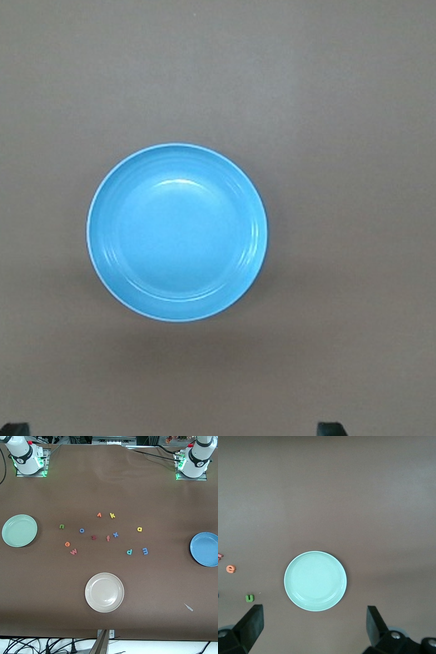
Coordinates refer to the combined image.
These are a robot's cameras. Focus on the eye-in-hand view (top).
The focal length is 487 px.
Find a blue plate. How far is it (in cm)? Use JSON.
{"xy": [176, 250], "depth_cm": 55.2}
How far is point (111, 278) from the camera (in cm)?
54.2
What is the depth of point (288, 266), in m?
0.564
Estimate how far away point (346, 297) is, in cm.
57.1
